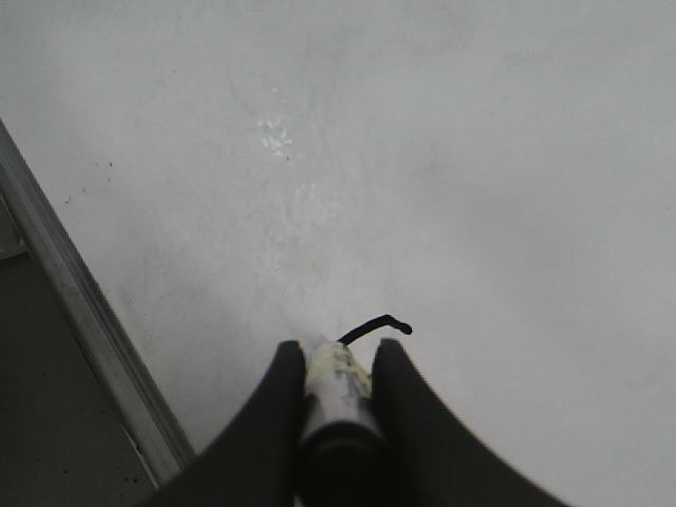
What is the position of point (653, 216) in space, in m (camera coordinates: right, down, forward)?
(0.098, -0.008, 0.164)

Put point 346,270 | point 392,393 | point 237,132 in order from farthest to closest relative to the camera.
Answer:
point 237,132 > point 346,270 > point 392,393

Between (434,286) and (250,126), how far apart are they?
0.107m

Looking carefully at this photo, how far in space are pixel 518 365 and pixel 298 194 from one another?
10.6 centimetres

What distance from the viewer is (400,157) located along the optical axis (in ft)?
0.653

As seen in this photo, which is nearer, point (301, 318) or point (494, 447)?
point (494, 447)

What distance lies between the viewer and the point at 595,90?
175 millimetres

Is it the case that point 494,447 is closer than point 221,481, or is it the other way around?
point 221,481

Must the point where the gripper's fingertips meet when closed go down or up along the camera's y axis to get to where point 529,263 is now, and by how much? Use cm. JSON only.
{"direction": "up", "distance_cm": 2.5}

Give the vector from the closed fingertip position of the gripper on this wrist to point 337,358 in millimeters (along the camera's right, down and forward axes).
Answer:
(-2, -1, 21)

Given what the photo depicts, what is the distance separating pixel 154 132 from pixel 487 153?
0.156 m

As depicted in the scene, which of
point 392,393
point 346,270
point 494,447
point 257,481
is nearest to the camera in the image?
point 257,481

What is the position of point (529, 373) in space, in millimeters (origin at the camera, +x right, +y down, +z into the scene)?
(62, 43, 172)

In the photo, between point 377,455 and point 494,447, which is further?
point 494,447

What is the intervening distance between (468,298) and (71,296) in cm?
18.6

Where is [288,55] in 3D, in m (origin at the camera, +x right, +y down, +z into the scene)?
(-0.023, -0.081, 0.225)

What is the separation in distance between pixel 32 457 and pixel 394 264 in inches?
40.39

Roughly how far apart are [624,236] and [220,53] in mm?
184

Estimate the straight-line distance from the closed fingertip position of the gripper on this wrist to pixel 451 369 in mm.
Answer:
76

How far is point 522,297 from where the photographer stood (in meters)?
0.176

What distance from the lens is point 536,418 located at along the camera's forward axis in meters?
0.170

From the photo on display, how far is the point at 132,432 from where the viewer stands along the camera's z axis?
224mm

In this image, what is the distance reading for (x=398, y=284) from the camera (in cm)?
19.3

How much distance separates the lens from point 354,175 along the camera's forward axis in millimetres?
205

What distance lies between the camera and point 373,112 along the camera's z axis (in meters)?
0.206

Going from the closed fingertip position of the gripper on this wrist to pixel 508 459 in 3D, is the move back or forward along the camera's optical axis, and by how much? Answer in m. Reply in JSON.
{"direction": "forward", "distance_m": 0.054}

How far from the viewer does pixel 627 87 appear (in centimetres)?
17.1
